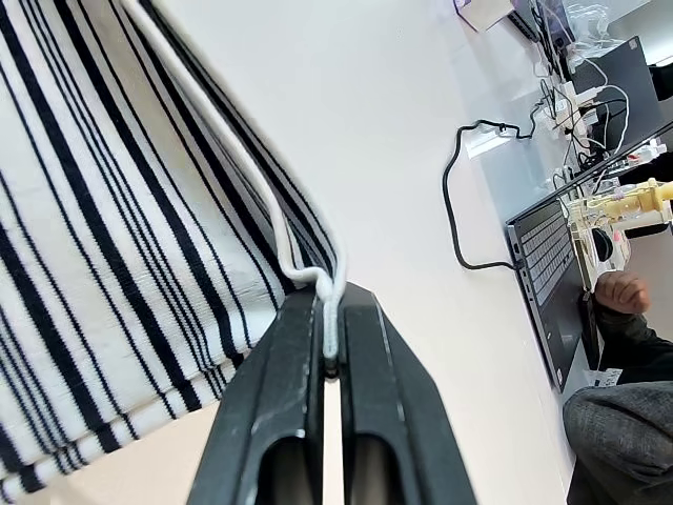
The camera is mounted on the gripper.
How much farther the spot at (x=594, y=287) is than the spot at (x=330, y=103) from the camera: 45.9 cm.
The range from the camera to the spot at (x=405, y=136) is 29.0 cm.
The spot at (x=537, y=43) appears at a camera distance of 80.9 cm.
